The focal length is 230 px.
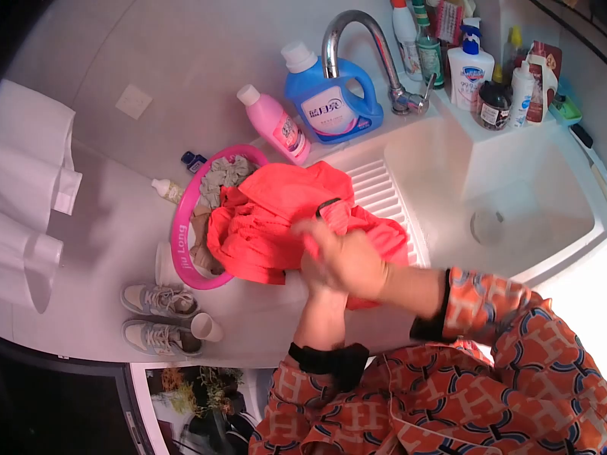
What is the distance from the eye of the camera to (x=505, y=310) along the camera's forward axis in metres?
0.169

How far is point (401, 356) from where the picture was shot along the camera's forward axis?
11.12 inches

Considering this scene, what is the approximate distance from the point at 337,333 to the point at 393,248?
0.147m

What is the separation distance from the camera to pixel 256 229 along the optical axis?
0.407 meters

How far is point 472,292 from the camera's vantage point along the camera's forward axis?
0.203 m

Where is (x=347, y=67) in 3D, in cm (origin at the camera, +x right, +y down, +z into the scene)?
(8.0, -31.4, 37.2)

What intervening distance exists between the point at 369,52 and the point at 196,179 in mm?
571

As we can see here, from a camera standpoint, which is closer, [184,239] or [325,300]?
[325,300]

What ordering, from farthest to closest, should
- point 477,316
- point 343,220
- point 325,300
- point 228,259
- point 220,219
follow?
point 220,219
point 228,259
point 343,220
point 325,300
point 477,316

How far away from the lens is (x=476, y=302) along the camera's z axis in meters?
0.195

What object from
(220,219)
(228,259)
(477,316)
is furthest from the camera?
(220,219)

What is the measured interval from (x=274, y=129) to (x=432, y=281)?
0.416m

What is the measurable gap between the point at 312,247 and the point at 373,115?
0.371 m

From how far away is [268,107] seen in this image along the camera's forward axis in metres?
0.433

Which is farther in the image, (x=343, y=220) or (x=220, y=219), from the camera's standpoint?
(x=220, y=219)

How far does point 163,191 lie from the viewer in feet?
2.200

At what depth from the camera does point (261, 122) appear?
0.439 m

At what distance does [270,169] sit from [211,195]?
244 mm

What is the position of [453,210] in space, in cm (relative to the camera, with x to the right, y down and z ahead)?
(39.1, -4.7, 51.7)

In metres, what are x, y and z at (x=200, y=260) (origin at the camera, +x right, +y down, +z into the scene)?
(-0.272, 0.086, 0.566)

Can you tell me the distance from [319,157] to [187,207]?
1.296ft

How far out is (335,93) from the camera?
406 mm
